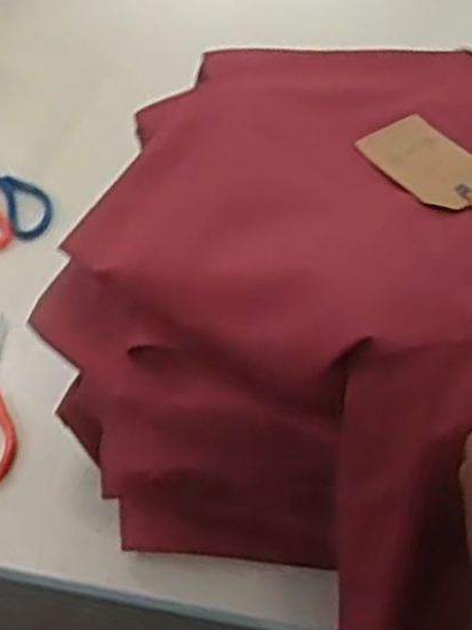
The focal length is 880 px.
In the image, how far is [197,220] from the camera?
57.6cm

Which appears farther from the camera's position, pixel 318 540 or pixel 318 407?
pixel 318 540

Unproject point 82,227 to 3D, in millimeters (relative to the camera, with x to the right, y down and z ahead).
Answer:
(-107, -61, 605)

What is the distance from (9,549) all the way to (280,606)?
0.223 m

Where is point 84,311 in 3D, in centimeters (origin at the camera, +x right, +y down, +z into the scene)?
(-10.0, -0.3, 58.0)

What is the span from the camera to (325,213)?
0.577 m

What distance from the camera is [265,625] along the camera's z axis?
2.266 feet

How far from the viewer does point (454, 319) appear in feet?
1.724

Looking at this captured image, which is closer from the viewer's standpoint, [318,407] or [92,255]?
[318,407]

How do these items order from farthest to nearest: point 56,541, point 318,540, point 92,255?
point 56,541 > point 318,540 > point 92,255

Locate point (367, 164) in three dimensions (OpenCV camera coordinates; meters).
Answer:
(0.096, -0.110, 0.633)

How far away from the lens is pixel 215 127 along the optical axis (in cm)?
64.5

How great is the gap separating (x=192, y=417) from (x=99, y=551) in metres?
0.221

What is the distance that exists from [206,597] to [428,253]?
1.059 ft

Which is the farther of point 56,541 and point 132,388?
point 56,541

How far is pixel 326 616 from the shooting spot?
687mm

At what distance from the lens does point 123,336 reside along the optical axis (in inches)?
22.23

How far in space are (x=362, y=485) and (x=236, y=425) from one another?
8.4cm

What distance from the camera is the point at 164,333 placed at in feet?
1.813

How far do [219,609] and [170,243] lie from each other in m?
0.303

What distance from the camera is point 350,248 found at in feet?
1.815

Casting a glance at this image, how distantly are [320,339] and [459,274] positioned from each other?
0.109m

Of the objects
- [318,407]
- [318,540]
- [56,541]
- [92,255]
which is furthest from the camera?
[56,541]
